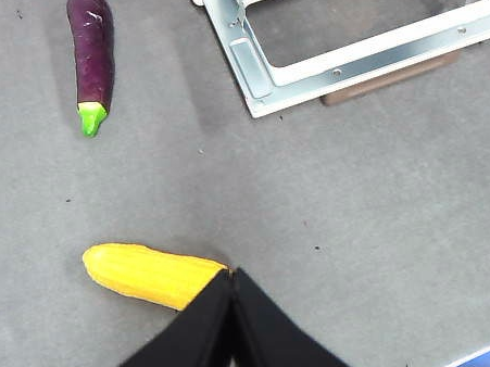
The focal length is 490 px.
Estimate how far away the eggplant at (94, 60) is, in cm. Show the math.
Actual size ≈ 4.0 cm
Edge pixels: (75, 63), (113, 59)
Size in the image = sqrt((113 - 75)^2 + (63 - 59)^2) = 38 px
Depth = focal length * actual size / size in the image = 490 * 4.0 / 38 = 51.6 cm
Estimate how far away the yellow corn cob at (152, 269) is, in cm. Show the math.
Actual size ≈ 3.9 cm
Edge pixels: (147, 298), (157, 250)
Size in the image = sqrt((157 - 147)^2 + (298 - 250)^2) = 49 px
Depth = focal length * actual size / size in the image = 490 * 3.9 / 49 = 39.0 cm
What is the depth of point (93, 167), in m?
0.48
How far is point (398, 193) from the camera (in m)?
0.44
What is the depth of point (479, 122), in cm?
46.2
